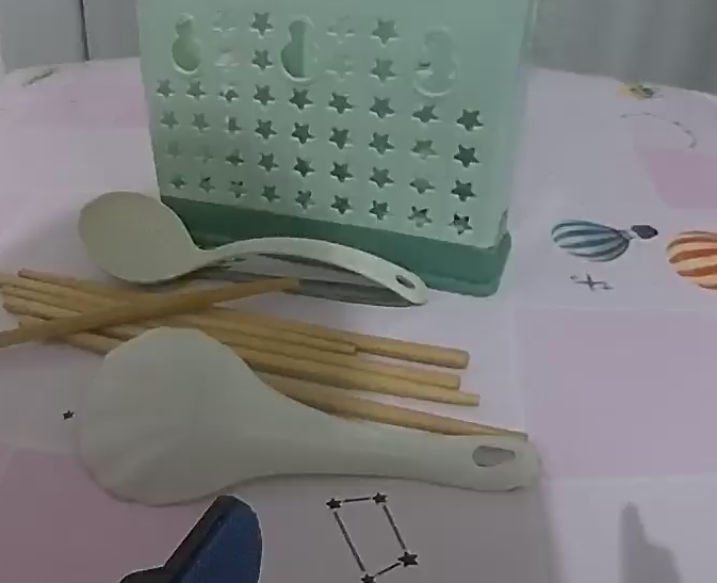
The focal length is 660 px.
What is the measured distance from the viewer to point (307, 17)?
0.782 ft

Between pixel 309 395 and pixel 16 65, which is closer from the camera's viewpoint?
pixel 309 395

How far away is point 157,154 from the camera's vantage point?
302 mm

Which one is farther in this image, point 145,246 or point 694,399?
point 145,246

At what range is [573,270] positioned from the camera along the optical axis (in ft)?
1.000

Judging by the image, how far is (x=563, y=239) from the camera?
0.327 metres

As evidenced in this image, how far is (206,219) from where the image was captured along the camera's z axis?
1.031ft

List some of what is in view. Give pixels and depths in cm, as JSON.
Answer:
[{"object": "bench", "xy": [621, 389], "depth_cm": 24.0}]

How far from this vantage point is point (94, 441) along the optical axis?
8.68 inches

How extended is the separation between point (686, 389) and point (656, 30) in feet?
3.374

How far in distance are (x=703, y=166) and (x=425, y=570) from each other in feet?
1.181

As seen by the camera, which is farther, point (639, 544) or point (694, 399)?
point (694, 399)

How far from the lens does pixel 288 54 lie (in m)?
0.250

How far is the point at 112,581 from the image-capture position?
0.183m

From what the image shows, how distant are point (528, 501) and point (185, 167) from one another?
0.211m

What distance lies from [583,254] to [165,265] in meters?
0.206

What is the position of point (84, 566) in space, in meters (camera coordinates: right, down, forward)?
(-0.094, 0.085, 0.187)

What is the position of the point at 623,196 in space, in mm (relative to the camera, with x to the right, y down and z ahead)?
(156, -58, 366)
